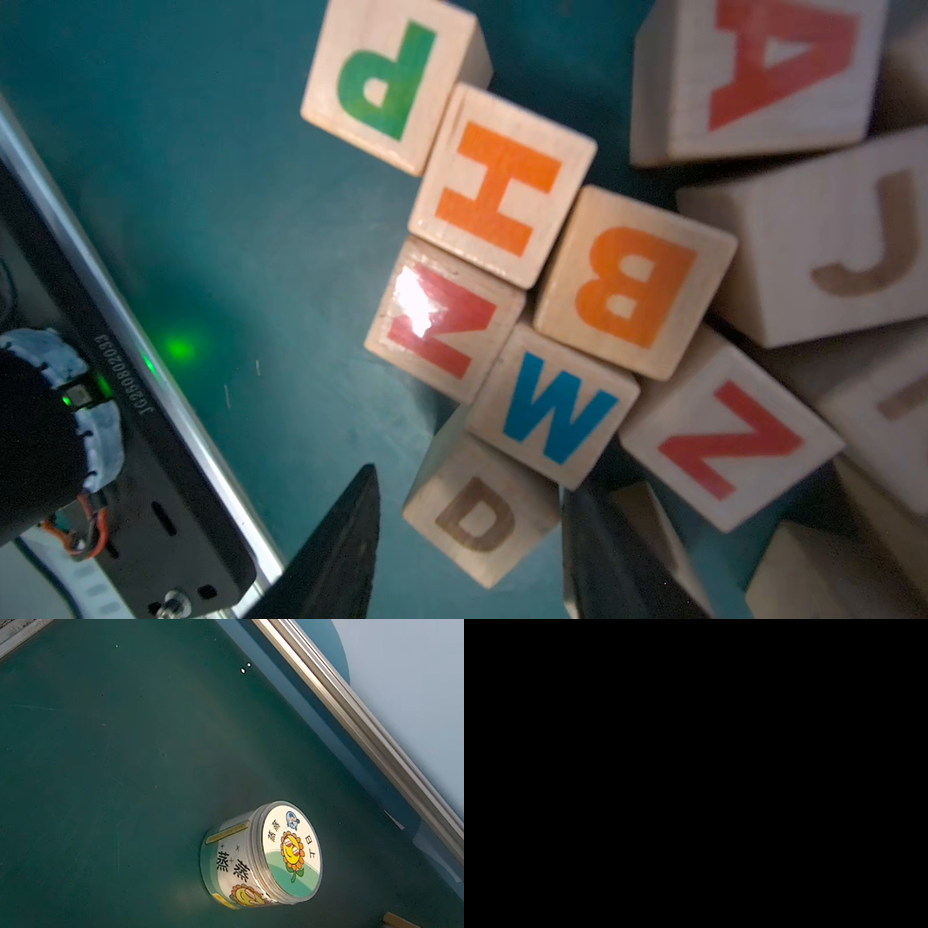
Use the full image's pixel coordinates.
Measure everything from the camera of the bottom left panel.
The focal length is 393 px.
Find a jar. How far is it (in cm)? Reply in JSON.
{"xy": [263, 856], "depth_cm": 32.7}
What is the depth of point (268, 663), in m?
0.57
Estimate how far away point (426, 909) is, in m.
0.60
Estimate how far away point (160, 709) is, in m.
0.43
